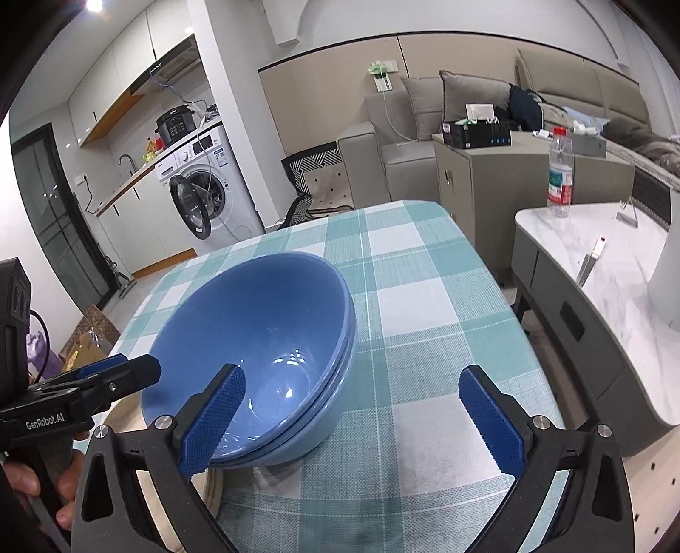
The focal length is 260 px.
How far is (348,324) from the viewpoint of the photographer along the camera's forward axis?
137mm

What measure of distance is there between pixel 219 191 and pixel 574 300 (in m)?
1.757

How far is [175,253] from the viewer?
6.077 feet

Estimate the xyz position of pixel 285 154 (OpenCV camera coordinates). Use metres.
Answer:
(-0.522, -1.095, 1.778)

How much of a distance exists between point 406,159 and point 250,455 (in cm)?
127.5

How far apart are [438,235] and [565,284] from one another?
27.1cm

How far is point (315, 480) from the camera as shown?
0.158 meters

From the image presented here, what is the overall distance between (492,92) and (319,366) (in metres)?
1.554

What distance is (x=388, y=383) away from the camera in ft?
0.689

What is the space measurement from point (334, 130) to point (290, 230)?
1.560 meters

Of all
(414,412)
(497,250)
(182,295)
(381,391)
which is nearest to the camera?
(414,412)

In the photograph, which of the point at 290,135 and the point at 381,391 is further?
the point at 290,135

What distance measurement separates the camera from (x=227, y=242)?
1641 millimetres

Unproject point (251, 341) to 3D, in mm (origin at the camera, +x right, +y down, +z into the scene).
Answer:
(-93, 43, 225)

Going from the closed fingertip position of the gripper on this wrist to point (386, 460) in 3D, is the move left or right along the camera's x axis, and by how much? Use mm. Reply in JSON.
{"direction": "right", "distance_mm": 24}

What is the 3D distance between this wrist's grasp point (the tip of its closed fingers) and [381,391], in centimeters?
9.1

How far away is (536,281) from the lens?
466mm

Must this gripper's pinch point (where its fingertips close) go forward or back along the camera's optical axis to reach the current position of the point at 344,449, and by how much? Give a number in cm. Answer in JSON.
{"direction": "forward", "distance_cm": 4.4}

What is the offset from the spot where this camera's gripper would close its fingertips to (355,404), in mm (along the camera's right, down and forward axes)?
(2, 55, 73)

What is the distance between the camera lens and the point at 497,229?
2.127 feet

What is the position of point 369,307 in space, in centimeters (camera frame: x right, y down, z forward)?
(1.9, 1.5, 28.6)

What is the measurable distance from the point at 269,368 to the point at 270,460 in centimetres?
12.0

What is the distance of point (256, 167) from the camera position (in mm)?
1361

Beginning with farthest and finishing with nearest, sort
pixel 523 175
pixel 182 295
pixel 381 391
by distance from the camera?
pixel 523 175
pixel 182 295
pixel 381 391

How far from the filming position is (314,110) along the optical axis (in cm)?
153.8

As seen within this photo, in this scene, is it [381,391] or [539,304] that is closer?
[381,391]

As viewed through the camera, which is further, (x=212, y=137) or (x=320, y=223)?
(x=212, y=137)
